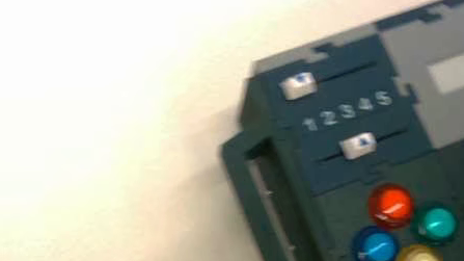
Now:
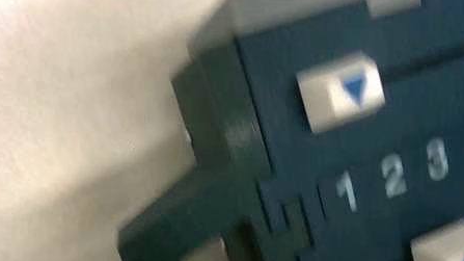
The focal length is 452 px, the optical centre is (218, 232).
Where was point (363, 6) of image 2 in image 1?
[305, 60]
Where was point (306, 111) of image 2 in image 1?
[284, 94]
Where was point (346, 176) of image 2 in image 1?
[307, 118]
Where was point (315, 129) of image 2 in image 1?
[288, 101]
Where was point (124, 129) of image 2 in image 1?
[214, 147]
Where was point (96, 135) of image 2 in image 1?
[201, 150]
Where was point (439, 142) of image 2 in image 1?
[345, 104]
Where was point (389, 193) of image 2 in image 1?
[326, 124]
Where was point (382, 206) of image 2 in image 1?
[324, 129]
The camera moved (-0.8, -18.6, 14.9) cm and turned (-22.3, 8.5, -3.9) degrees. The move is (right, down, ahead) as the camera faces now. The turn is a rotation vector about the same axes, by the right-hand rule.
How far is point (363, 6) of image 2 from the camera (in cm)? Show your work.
Match in image 1: (305, 60)
Lens distortion: small
With the camera's turn undone = (305, 60) rotated by (22.3, -8.5, 3.9) degrees = (271, -177)
Parallax in y = -177 − 6 = -183 px
Pixels from centre = -177 − 232 = -409 px
Depth = (focal length × move down − pixels from centre × move ahead) ÷ parallax = (452 × (-18.6) − (-409) × 14.9) ÷ (-183) = (-8407.2 − (-6094.1)) ÷ (-183) = -2313.1 ÷ (-183) = 12.6 cm
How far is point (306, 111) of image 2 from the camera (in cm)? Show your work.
Match in image 1: (284, 94)
Lens distortion: small
With the camera's turn undone = (284, 94) rotated by (22.3, -8.5, 3.9) degrees = (241, -130)
Parallax in y = -130 − 111 = -241 px
Pixels from centre = -130 − 232 = -362 px
Depth = (focal length × move down − pixels from centre × move ahead) ÷ parallax = (452 × (-18.6) − (-362) × 14.9) ÷ (-241) = (-8407.2 − (-5393.8)) ÷ (-241) = -3013.4 ÷ (-241) = 12.5 cm
